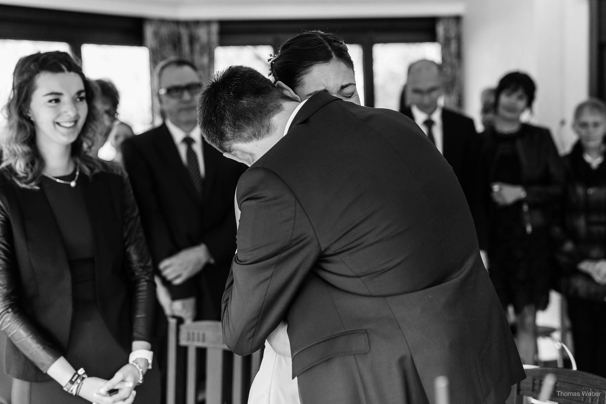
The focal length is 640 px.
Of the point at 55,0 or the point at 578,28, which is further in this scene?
the point at 55,0

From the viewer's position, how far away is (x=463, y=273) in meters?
1.43

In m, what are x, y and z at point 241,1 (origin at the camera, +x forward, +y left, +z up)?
(9.23, 0.88, 2.90)

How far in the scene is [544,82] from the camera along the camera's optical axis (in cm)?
612

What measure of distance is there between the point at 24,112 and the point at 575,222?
3287 mm

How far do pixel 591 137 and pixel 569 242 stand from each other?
0.70 metres

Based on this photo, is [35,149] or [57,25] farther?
[57,25]

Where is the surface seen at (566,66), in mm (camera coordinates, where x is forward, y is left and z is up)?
(5930, -2449, 1257)

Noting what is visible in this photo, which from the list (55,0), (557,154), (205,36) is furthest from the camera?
(205,36)

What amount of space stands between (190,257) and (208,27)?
278 inches

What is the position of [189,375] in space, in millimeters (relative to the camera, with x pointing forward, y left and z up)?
(2193, 390, -596)

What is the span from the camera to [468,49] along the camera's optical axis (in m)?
9.30

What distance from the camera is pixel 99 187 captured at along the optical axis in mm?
2387

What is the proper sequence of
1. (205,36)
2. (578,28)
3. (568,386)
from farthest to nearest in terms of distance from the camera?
(205,36), (578,28), (568,386)

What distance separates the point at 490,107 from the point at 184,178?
286 centimetres

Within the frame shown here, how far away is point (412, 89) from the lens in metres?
3.68

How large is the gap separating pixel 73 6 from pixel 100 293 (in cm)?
698

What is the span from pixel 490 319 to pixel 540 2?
18.4 ft

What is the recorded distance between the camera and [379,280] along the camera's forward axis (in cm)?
136

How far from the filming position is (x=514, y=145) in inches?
159

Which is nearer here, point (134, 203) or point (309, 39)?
point (309, 39)

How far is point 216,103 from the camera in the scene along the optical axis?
1.56 m

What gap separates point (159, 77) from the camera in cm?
354
